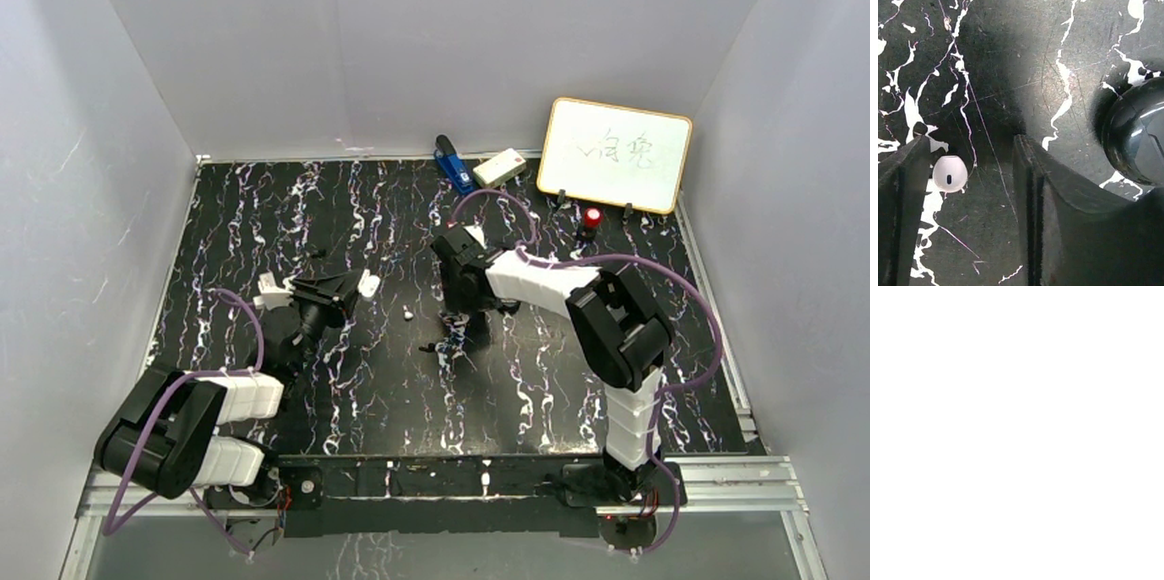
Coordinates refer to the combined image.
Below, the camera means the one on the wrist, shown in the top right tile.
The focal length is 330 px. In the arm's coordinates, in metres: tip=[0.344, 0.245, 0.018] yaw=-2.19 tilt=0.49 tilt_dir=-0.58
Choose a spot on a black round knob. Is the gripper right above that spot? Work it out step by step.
Black round knob: at (1163, 128)
Going straight down, the gripper lands at: (971, 137)
Error right in the picture ≈ 0.077 m
Error up in the picture ≈ 0.014 m
Picture right, in the arm's axes = (cos(yaw), sin(yaw)) = (cos(-2.19), sin(-2.19)) = (-0.580, -0.814)
Picture up, in the arm's axes = (-sin(yaw), cos(yaw)) = (0.814, -0.580)
Move = error right * picture right + error up * picture up = 0.077 * (-0.580, -0.814) + 0.014 * (0.814, -0.580) = (-0.033, -0.071) m
New position = tip + move = (0.344, 0.245) + (-0.033, -0.071) = (0.311, 0.174) m
Distance to move = sqrt((-0.033)^2 + (-0.071)^2) = 0.078 m
Lined up (within 0.02 m)? 0.078 >= 0.02, so no
